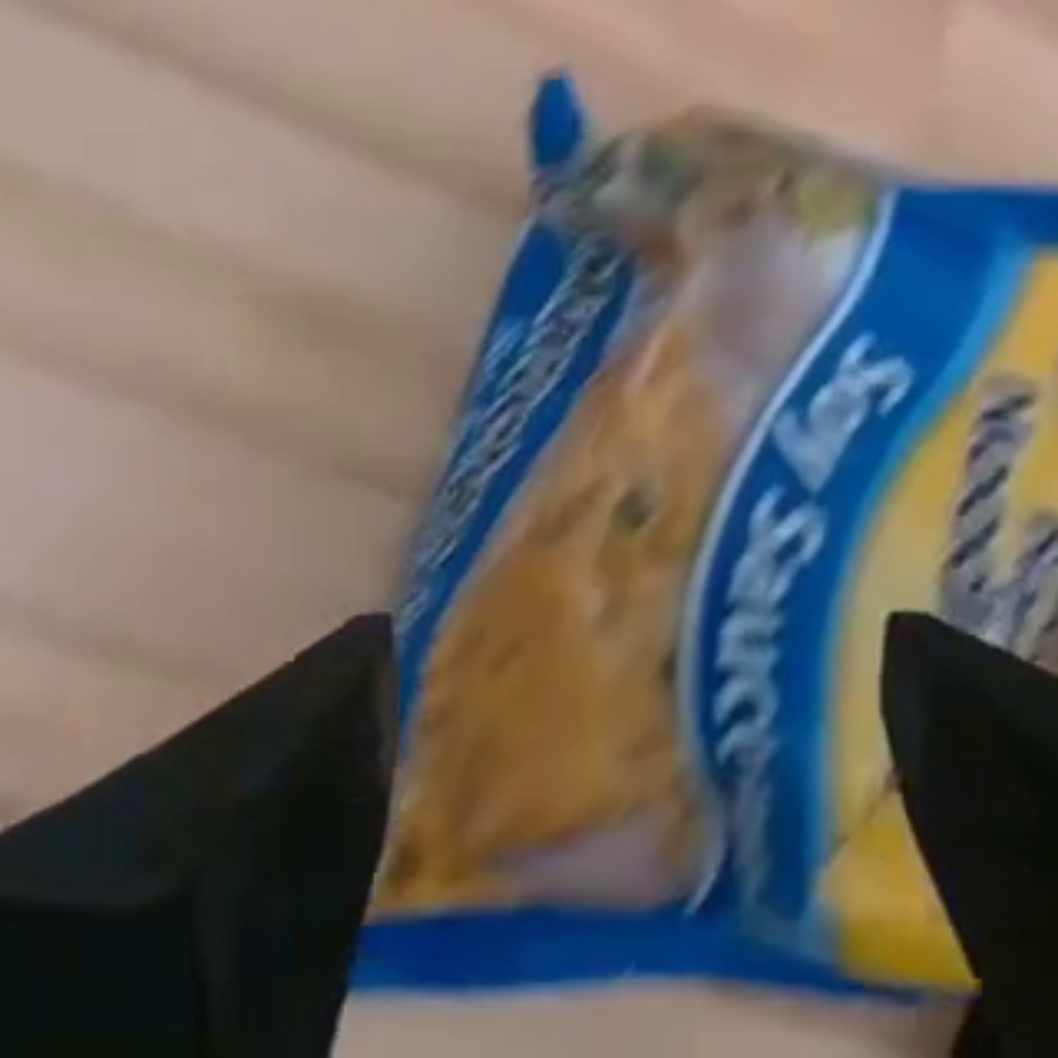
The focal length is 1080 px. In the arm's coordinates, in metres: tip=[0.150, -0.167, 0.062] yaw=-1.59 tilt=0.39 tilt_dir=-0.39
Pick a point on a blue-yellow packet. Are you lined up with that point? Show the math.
Blue-yellow packet: at (775, 530)
Going straight down, the gripper lands at: (603, 621)
Gap right in the image ≈ 0.020 m
Gap up in the image ≈ 0.011 m
Image right, in the arm's axes = (cos(yaw), sin(yaw)) = (cos(-1.59), sin(-1.59)) = (-0.019, -1.000)
Image up, in the arm's axes = (-sin(yaw), cos(yaw)) = (1.000, -0.019)
Move = gap right * image right + gap up * image up = 0.020 * (-0.019, -1.000) + 0.011 * (1.000, -0.019) = (0.011, -0.020) m
New position = tip + move = (0.150, -0.167) + (0.011, -0.020) = (0.161, -0.187) m
Distance to move = sqrt(0.011^2 + (-0.020)^2) = 0.023 m
Lined up (within 0.02 m)? 0.023 >= 0.02, so no
